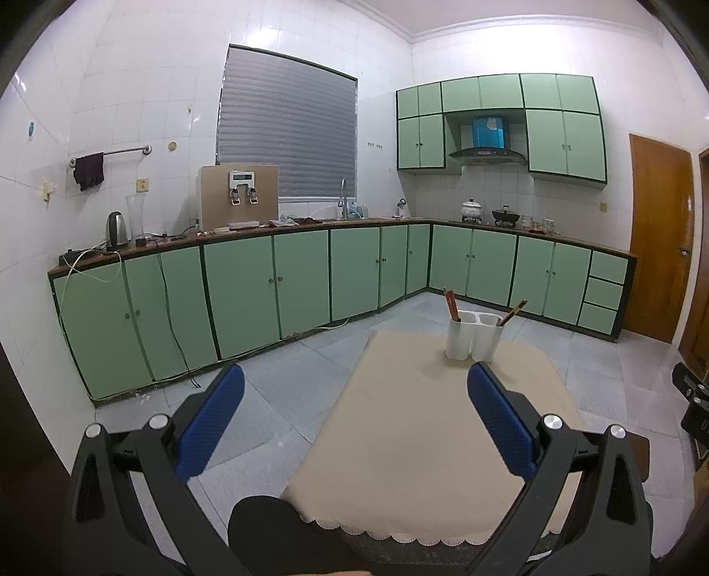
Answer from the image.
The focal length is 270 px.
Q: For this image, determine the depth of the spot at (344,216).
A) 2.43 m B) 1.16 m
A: A
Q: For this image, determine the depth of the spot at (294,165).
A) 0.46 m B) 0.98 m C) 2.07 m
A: C
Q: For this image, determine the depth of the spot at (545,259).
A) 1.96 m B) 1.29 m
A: A
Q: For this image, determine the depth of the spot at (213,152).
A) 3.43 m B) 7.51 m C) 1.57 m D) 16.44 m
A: C
